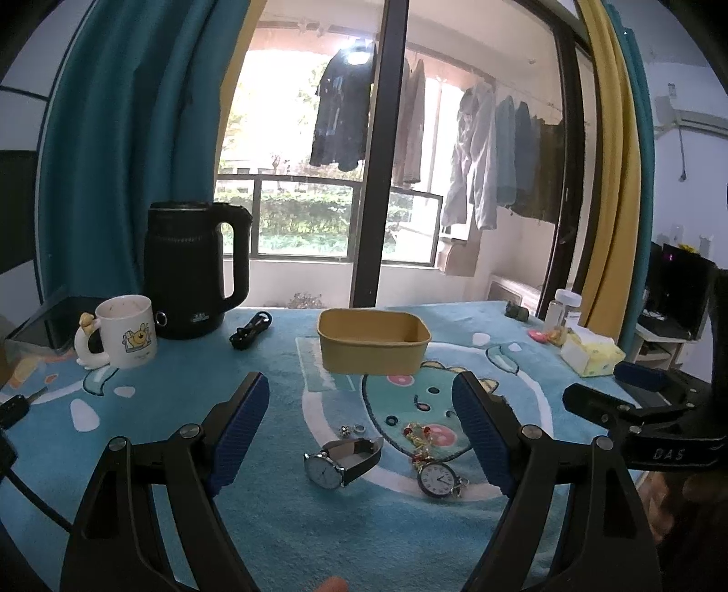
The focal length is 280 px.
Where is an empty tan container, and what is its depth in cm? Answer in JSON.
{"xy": [373, 346], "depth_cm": 36.0}
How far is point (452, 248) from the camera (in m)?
2.204
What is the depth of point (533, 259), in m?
2.192
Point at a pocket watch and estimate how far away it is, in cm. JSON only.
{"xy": [437, 478], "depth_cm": 21.1}
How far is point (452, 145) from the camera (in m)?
1.502
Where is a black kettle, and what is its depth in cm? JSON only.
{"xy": [191, 273], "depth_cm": 37.6}
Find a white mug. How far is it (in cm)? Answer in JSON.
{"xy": [128, 330], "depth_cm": 27.7}
